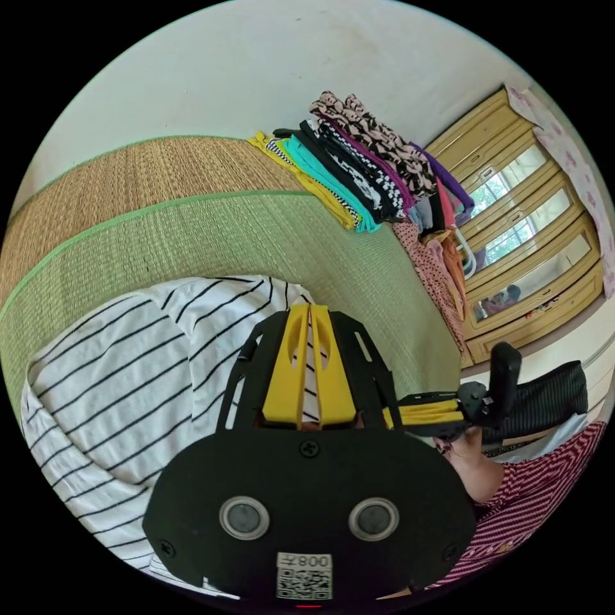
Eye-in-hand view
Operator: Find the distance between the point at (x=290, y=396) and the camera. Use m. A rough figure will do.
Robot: 0.07 m
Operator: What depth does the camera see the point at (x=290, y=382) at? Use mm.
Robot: 73 mm
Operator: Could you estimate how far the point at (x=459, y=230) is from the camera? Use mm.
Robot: 982 mm
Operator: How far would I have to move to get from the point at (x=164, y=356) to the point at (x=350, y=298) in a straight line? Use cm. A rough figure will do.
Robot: 30 cm
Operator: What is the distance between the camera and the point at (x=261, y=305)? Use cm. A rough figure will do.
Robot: 21 cm
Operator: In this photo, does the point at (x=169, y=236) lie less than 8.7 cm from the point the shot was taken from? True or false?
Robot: False
